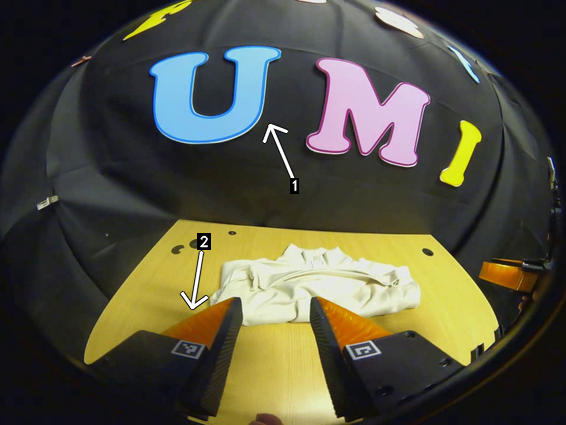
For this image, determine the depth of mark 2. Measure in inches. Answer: 13.2
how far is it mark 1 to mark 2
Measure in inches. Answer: 20.1
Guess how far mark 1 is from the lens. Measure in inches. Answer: 16.2
